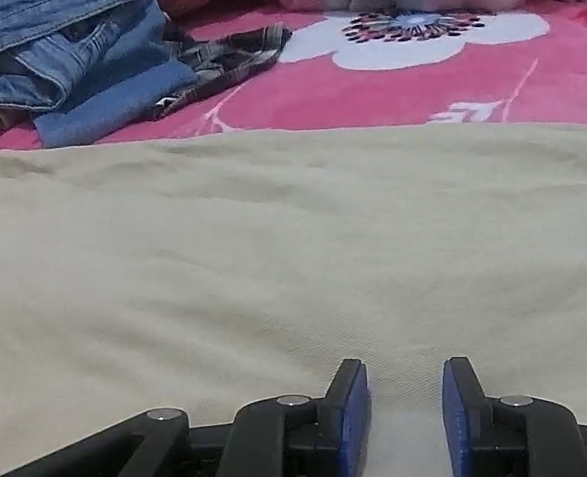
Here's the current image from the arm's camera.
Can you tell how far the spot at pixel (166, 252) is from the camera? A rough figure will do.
roughly 0.23 metres
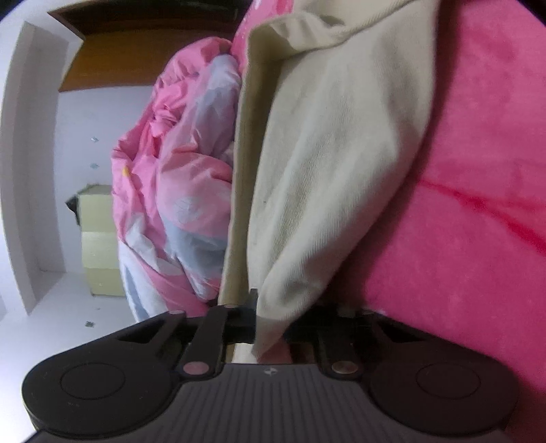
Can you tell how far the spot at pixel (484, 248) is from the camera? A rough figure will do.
roughly 0.05 metres
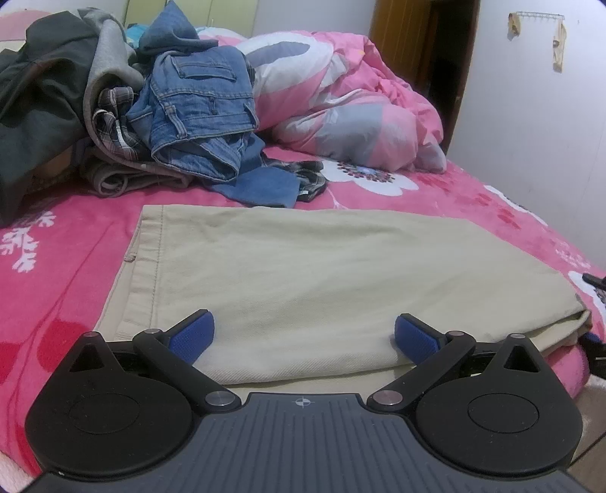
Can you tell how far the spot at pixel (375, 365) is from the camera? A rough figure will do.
roughly 0.14 metres
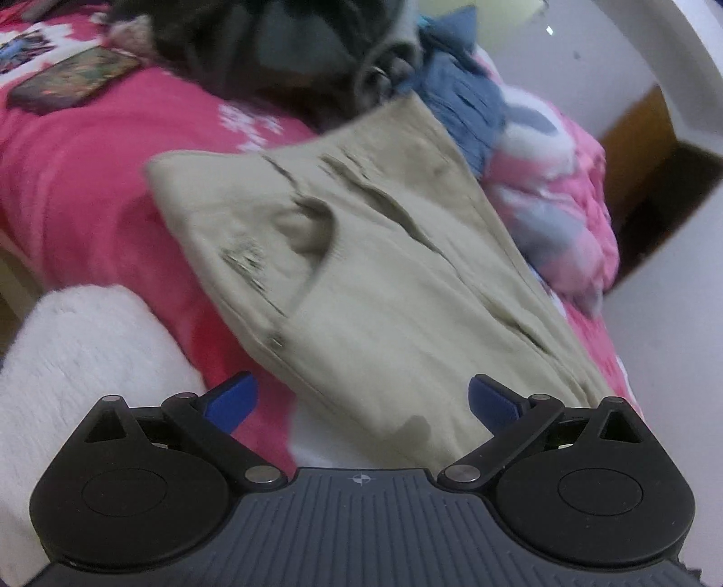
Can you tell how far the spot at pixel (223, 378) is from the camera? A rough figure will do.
roughly 0.16 metres
